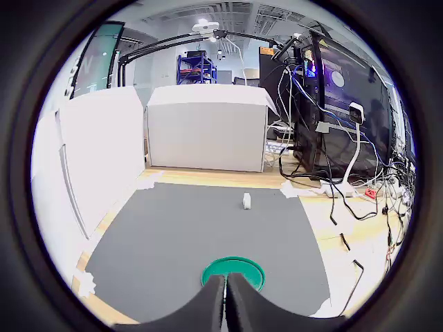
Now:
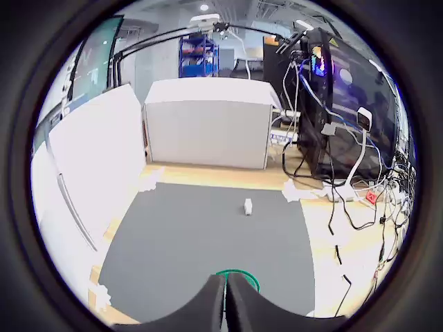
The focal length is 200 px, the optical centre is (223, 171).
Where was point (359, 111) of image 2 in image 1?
[351, 105]
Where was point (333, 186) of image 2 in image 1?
[332, 183]
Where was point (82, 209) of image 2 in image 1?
[78, 191]
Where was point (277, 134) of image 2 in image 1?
[273, 145]
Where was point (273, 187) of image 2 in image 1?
[271, 186]
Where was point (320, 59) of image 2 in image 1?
[312, 61]
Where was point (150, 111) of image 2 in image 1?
[152, 112]
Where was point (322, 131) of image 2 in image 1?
[317, 129]
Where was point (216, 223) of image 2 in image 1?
[215, 216]
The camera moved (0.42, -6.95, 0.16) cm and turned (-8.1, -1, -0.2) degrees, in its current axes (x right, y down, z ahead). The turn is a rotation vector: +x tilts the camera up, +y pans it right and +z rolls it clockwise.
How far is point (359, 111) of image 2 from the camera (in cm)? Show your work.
Same point in image 1: (351, 105)
Lens distortion: too large to triangulate
Depth by eye ≈ 32.7 cm
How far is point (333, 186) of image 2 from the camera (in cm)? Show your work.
Same point in image 1: (332, 183)
Lens distortion: too large to triangulate
Depth by eye ≈ 44.0 cm
